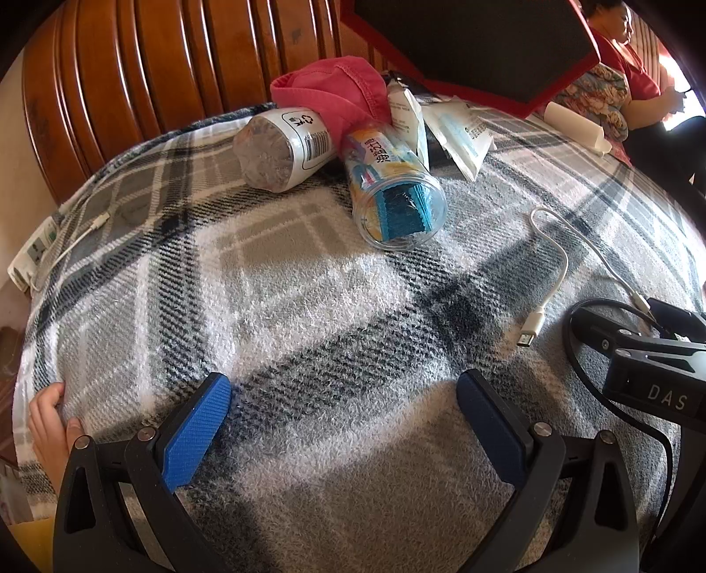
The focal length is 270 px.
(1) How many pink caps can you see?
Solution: There is one pink cap.
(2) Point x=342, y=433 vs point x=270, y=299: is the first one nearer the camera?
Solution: Yes.
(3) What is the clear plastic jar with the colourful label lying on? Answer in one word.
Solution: Blanket
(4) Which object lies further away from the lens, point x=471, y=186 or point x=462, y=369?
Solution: Point x=471, y=186.
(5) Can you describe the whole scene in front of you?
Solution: I'm looking over a bed with a grey, black and white checked cover and a brown wooden headboard at the far end. A pink cap, a clear bottle, a jar with a colourful label, some white packets and a white cable are lying on it. A person in a red top is at the upper right, and someone's hand rests at the left edge.
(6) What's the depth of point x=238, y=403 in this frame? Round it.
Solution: 0.11 meters.
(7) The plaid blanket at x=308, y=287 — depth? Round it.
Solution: 0.14 meters.
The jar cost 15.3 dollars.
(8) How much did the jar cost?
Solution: The jar cost 15.3 dollars.
